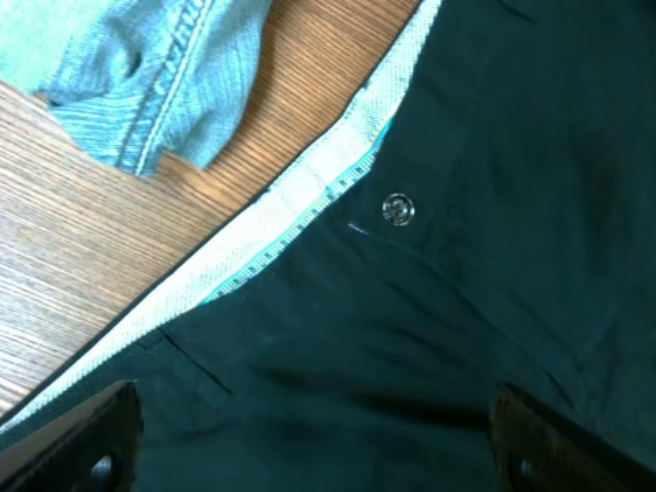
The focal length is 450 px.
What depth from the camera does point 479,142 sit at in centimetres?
22.1

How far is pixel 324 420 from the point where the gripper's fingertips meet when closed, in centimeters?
15.1

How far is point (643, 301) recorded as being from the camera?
0.25 metres

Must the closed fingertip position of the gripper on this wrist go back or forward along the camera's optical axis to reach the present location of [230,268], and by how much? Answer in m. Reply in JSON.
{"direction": "forward", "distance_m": 0.117}

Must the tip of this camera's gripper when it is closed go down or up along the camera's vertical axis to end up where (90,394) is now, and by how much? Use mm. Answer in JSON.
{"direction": "down", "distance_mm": 37}

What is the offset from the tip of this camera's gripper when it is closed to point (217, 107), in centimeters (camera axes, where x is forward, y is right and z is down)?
(7.7, -4.0, -8.8)

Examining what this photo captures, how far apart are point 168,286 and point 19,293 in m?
0.07

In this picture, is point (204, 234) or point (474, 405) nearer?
point (204, 234)

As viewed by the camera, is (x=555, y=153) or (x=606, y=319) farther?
(x=606, y=319)

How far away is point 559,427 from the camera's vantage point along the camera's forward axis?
7.2 cm

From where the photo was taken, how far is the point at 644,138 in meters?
0.23

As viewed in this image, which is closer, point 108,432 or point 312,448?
point 108,432

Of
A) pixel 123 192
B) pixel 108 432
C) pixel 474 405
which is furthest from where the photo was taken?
pixel 474 405

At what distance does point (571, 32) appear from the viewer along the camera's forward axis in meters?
0.21

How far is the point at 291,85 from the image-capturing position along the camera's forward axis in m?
0.20

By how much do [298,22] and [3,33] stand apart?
0.372ft

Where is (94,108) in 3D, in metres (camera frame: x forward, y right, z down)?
(0.162, -0.087, -0.051)

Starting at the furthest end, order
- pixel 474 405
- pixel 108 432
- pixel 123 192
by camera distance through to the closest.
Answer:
1. pixel 474 405
2. pixel 123 192
3. pixel 108 432

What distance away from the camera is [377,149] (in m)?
0.21

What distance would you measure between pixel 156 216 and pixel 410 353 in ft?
0.48

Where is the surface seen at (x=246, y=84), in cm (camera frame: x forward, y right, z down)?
(17.7, -3.3, -6.5)

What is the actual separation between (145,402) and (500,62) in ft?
0.79

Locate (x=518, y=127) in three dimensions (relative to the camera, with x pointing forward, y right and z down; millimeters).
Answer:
(221, 94, -59)

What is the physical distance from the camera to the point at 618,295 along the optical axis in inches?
9.87

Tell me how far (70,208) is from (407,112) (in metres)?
0.16

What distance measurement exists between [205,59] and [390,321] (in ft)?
0.49

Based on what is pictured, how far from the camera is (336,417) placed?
235 mm
